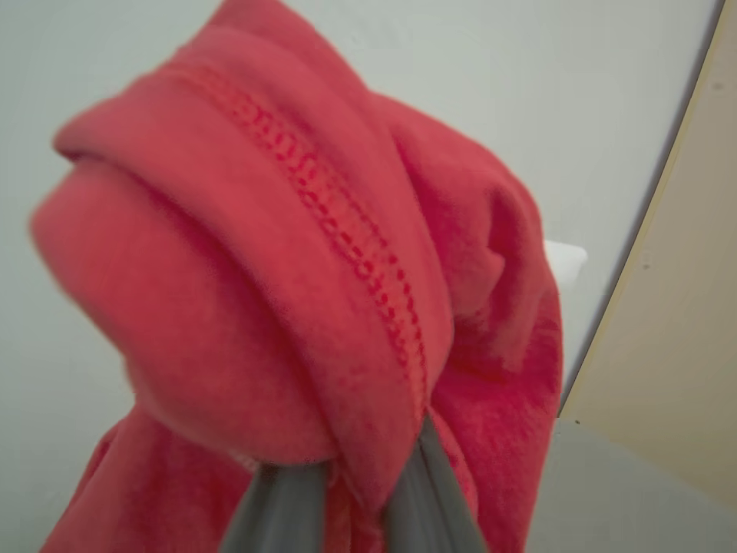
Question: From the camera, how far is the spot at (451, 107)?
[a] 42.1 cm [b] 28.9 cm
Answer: a

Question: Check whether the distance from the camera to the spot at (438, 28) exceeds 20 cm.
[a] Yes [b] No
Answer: a

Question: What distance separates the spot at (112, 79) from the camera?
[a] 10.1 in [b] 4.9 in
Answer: a

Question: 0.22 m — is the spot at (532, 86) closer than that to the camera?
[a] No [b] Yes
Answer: a

